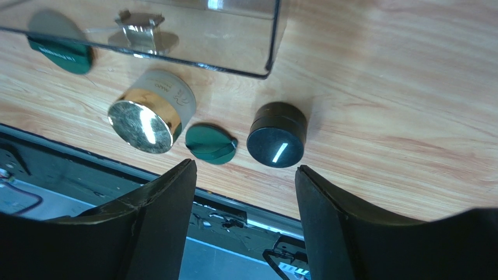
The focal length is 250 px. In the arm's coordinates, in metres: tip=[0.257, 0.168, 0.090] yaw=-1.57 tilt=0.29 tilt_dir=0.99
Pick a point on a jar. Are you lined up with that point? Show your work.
Jar: pixel (277, 135)
Spot straight below the gripper: (264, 110)
Gap right in the picture ≈ 0.013 m
Gap up in the picture ≈ -0.008 m
Picture right, in the arm's axes = (cos(yaw), sin(yaw)) = (cos(-1.57), sin(-1.57)) = (0.001, -1.000)
Picture up, in the arm's axes = (-sin(yaw), cos(yaw)) = (1.000, 0.001)
Move = gap right × picture right + gap up × picture up = 0.013 × (0.001, -1.000) + (-0.008) × (1.000, 0.001) = (-0.008, -0.013) m
Target = tip + move = (0.257, 0.168) + (-0.008, -0.013) = (0.249, 0.155) m
Distance to move = √((-0.008)² + (-0.013)²) = 0.015 m
Lined up (within 0.02 m)? 0.015 < 0.02, so yes
